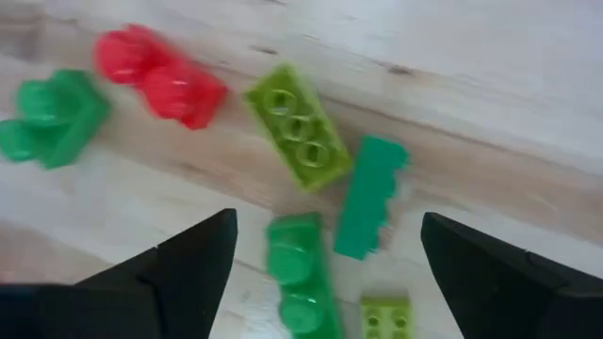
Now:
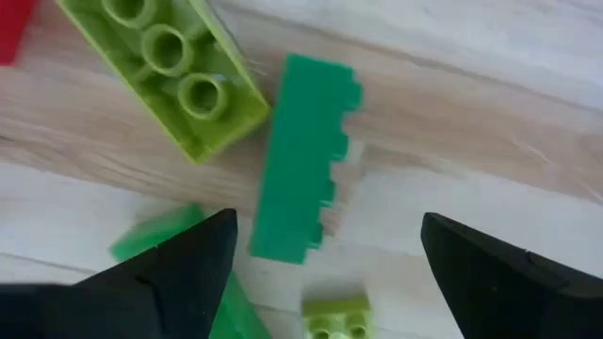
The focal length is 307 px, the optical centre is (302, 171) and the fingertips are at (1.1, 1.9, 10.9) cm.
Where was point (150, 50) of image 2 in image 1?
[286, 127]
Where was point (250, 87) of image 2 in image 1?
[341, 151]
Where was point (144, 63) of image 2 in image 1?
[282, 133]
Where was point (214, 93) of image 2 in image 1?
[319, 153]
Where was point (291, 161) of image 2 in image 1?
[362, 195]
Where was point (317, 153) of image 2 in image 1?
[377, 191]
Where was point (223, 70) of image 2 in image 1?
[326, 140]
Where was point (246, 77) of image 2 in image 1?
[339, 145]
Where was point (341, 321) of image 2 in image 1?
[388, 313]
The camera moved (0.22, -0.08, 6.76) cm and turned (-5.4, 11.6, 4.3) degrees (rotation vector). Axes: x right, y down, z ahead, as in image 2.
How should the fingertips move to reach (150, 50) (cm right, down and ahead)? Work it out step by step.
Same point in image 1: (286, 127)
Lens distortion: small
With the camera's turn undone = (286, 127) rotated by (5.4, -11.6, -4.3) degrees = (217, 99)
Shift in x = 217 − 150 = 67 px
Pixels from centre = 217 − 302 = -85 px
Depth = (focal length × move right − pixels from centre × move ahead) / shift = (307 × 0.22 − (-85) × 6.76) / 67 = (67.54 − (-574.6)) / 67 = 642.14 / 67 = 9.6 cm
Right of the camera = (x − centre x) × depth / focal length = (150 − 302) × 9.6 / 307 = -4.8 cm
Down from the camera = (y − centre y) × depth / focal length = (50 − 171) × 9.6 / 307 = -3.8 cm
Offset = (right, down, depth) − fingertips = (-4.8, -3.8, 9.6) − (1.1, 1.9, 10.9) = (-5.9, -5.7, -1.3) cm
Between the fingers? no
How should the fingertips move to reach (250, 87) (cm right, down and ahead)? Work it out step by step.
Same point in image 1: (341, 151)
Lens distortion: small
With the camera's turn undone = (341, 151) rotated by (5.4, -11.6, -4.3) degrees = (276, 121)
Shift in y = 121 − 87 = 34 px
Pixels from centre = 121 − 171 = -50 px
Depth = (focal length × move down − pixels from centre × move ahead) / shift = (307 × (-0.08) − (-50) × 6.76) / 34 = (-24.56 − (-338)) / 34 = 313.44 / 34 = 9.2 cm
Right of the camera = (x − centre x) × depth / focal length = (250 − 302) × 9.2 / 307 = -1.6 cm
Down from the camera = (y − centre y) × depth / focal length = (87 − 171) × 9.2 / 307 = -2.5 cm
Offset = (right, down, depth) − fingertips = (-1.6, -2.5, 9.2) − (1.1, 1.9, 10.9) = (-2.7, -4.4, -1.7) cm
Between the fingers? no
